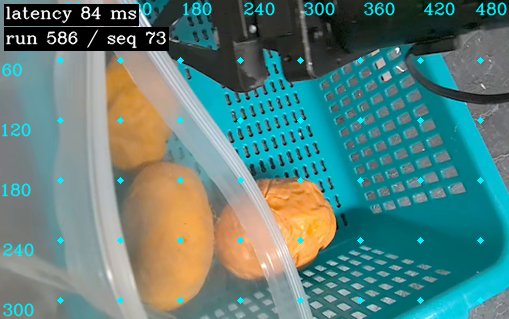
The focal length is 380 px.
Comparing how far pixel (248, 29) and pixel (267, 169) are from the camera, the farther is pixel (267, 169).
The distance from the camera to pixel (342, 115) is 34.1 centimetres.
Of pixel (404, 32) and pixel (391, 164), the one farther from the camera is pixel (391, 164).
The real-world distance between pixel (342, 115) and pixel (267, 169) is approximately 7.7 centimetres.
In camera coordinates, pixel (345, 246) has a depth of 32.9 centimetres.
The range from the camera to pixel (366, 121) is 32.6 centimetres.
